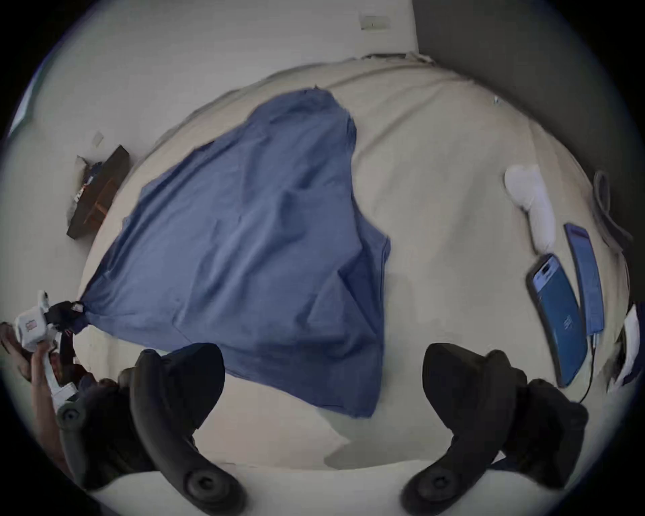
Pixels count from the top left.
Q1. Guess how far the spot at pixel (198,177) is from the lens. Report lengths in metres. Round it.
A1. The spot at pixel (198,177) sits about 0.32 m away.

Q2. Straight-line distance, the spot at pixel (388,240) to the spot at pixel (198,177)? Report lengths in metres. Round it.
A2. Straight line: 0.38 m.

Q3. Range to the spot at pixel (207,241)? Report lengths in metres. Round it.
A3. Maybe 0.23 m.

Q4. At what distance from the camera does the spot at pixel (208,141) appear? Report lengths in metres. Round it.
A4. It's about 0.40 m away.

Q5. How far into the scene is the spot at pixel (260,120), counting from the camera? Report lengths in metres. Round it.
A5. It's roughly 0.36 m from the lens.

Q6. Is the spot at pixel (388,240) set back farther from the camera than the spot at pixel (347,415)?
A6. Yep

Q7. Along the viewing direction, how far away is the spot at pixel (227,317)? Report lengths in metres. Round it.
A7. It's 0.18 m away.

